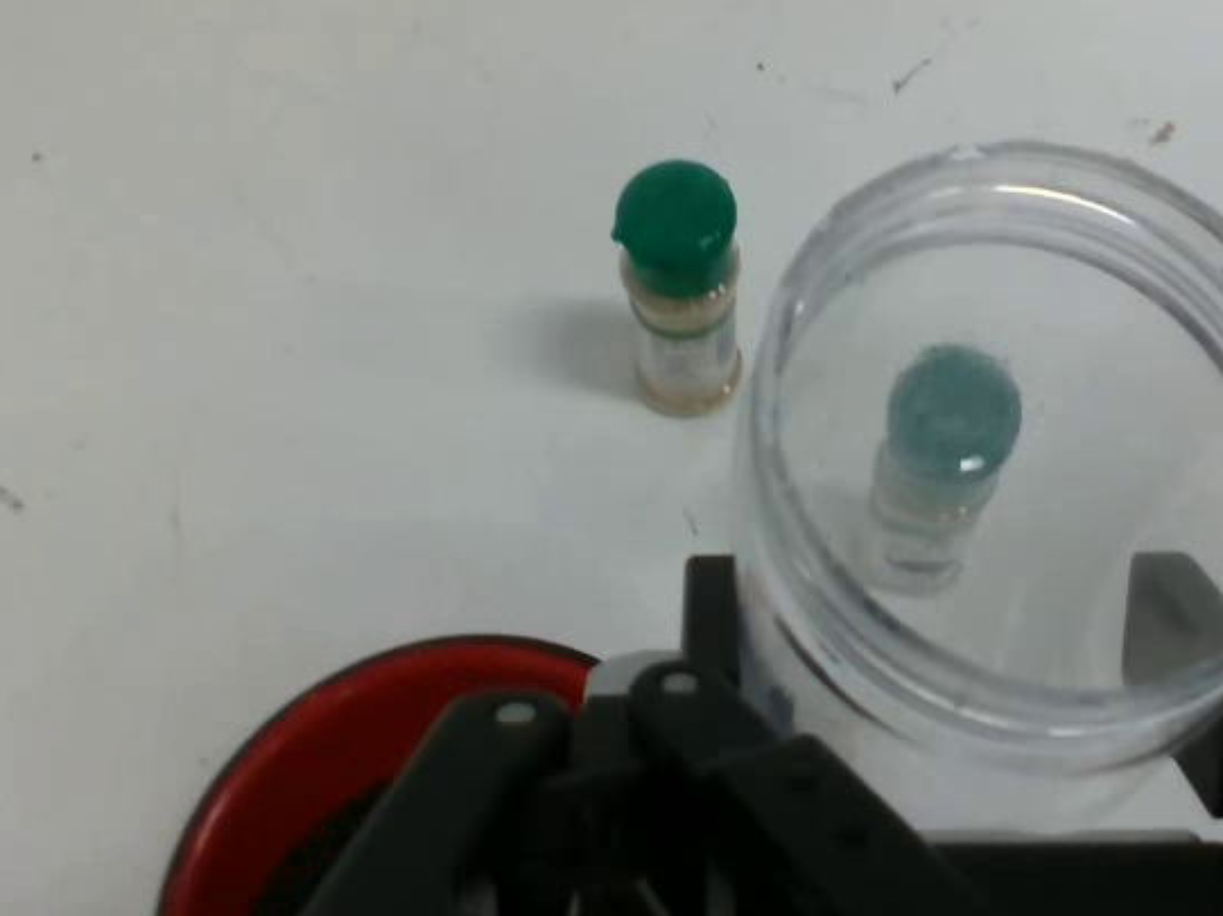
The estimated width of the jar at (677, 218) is 0.034 metres.
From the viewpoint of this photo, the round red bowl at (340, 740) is 0.390 metres away.
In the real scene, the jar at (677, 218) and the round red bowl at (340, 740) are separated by 0.179 metres, point to point.
